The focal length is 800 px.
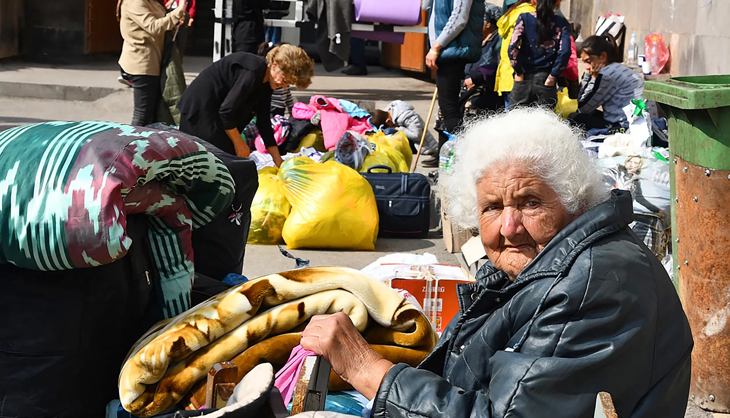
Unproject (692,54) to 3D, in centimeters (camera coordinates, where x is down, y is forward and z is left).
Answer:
(-143, 737, -301)

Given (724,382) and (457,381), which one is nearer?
(457,381)

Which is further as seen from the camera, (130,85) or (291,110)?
(130,85)

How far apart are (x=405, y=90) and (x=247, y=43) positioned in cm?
342

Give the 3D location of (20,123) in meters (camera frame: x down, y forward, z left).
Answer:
(-0.94, 8.76, 3.77)

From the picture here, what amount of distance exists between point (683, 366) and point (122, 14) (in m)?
6.40

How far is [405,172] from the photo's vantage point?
6219mm

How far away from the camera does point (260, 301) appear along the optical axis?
207cm

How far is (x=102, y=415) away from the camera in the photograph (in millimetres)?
2070

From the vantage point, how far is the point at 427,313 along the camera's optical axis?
11.3 ft

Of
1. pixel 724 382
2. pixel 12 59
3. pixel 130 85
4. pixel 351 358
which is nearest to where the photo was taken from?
pixel 351 358

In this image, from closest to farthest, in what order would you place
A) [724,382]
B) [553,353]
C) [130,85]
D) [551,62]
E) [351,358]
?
[553,353] → [351,358] → [724,382] → [551,62] → [130,85]

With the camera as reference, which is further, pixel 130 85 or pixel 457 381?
pixel 130 85

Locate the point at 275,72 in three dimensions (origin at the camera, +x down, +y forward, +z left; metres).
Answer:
(-0.93, 5.46, 0.61)

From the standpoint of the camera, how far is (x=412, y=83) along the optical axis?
11.9m

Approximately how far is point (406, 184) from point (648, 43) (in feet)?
13.5

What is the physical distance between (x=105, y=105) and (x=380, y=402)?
350 inches

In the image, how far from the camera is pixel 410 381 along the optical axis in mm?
1725

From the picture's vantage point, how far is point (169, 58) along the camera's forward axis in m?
7.03

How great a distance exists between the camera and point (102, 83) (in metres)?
10.4

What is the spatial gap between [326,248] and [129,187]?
11.3 ft

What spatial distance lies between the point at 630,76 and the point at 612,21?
8.65 feet

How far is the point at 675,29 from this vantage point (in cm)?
783
